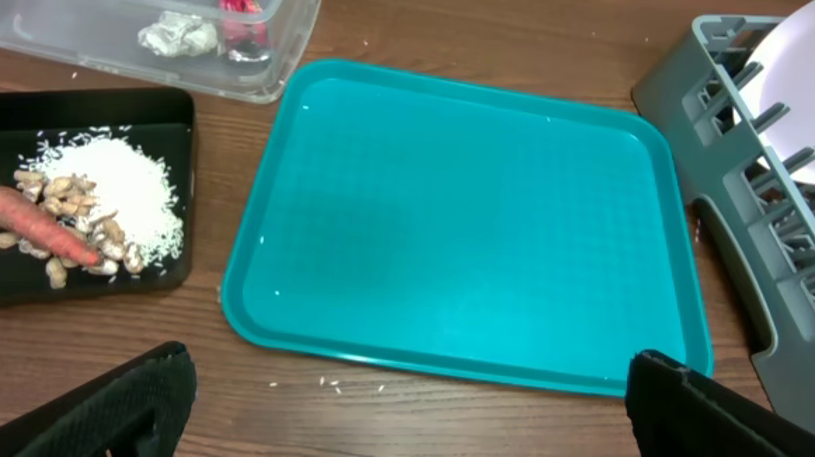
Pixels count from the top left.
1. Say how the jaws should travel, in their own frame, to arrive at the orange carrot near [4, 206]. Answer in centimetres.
Left: 30.7 cm / down: 7.8 cm / forward: 23.3 cm
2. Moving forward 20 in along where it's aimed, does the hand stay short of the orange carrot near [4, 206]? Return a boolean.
False
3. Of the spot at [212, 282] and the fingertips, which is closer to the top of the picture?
The spot at [212, 282]
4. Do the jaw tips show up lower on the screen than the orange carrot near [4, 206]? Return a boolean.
True
